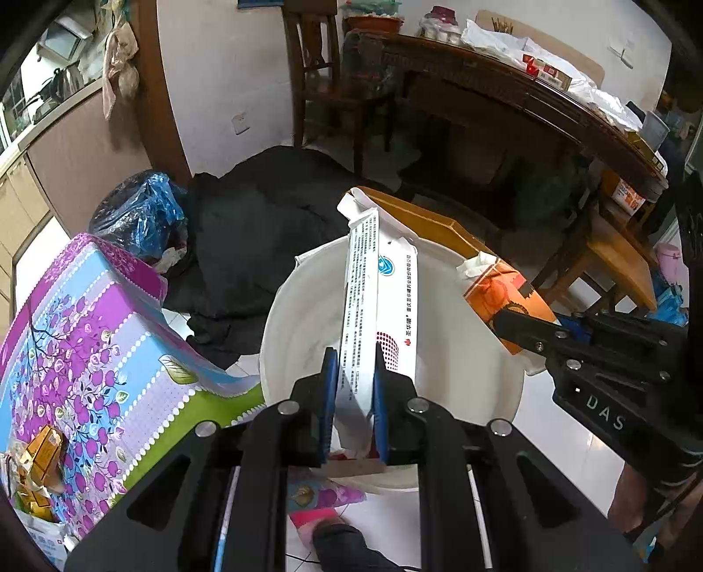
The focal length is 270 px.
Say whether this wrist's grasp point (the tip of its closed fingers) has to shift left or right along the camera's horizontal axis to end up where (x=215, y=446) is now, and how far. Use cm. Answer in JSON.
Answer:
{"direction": "left", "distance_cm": 3.8}

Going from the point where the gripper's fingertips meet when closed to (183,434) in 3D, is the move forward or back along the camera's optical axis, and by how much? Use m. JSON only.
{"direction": "forward", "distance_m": 0.046}

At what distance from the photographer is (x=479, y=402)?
10.12 inches

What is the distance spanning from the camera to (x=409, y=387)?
0.301ft

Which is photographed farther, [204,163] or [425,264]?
[204,163]

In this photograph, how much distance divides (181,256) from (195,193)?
0.246 m

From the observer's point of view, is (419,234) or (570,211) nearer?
(419,234)

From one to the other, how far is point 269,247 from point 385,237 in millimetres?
647

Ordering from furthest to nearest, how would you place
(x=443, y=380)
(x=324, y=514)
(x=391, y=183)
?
(x=391, y=183) → (x=324, y=514) → (x=443, y=380)

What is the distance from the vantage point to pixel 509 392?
211mm

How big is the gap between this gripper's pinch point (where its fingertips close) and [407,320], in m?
0.037

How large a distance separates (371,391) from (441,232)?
0.814 feet

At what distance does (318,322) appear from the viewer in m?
0.328

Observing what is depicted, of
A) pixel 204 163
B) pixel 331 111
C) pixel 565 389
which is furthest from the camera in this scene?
pixel 331 111

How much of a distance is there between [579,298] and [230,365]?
1340 mm

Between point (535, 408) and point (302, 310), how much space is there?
76.5cm

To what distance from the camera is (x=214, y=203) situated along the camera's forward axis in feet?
2.722

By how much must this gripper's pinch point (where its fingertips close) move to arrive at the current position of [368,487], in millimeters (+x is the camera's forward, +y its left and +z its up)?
(22, -11, -103)

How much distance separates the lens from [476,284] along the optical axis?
159mm

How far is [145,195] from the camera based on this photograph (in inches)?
25.11

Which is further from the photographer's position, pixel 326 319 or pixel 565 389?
pixel 326 319

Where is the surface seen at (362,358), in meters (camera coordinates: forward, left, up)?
(0.115, -0.004, -0.030)

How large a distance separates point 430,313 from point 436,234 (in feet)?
0.327

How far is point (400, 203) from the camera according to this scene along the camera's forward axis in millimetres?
324

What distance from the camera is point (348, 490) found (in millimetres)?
265

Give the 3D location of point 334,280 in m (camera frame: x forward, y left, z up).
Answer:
(0.296, 0.021, 0.011)

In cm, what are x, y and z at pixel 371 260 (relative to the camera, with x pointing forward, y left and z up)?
(14.2, -0.9, 1.6)
